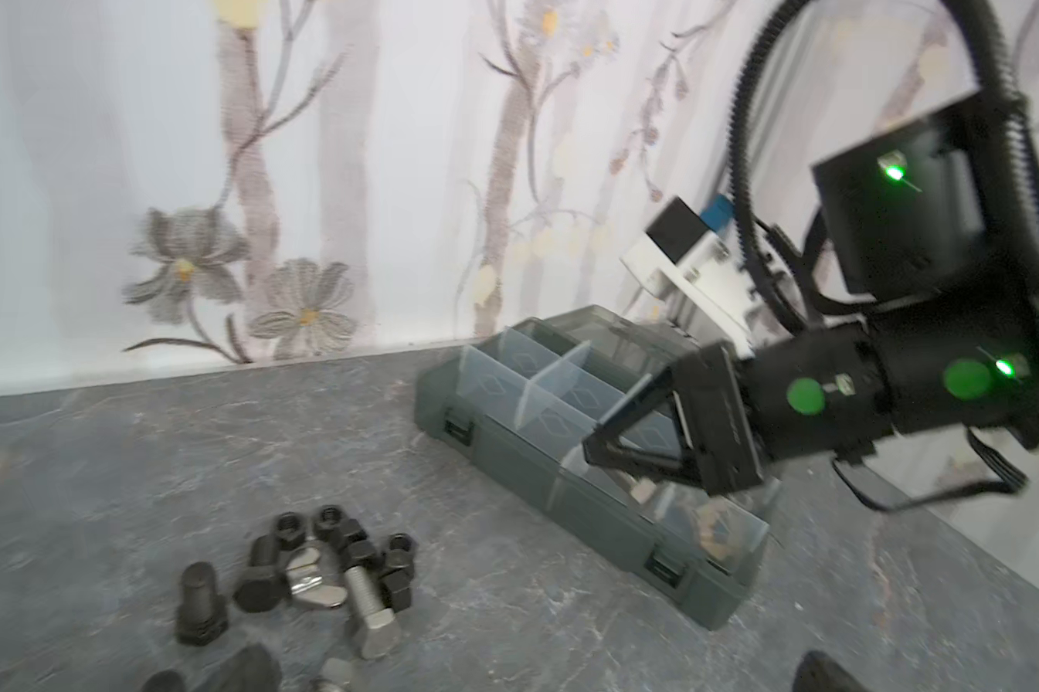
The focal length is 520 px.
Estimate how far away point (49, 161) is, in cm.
36.2
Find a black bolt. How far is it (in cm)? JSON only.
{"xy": [205, 609], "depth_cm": 26.6}
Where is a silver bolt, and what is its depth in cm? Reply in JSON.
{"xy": [375, 632], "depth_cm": 28.1}
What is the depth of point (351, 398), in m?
0.470
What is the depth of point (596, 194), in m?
0.680
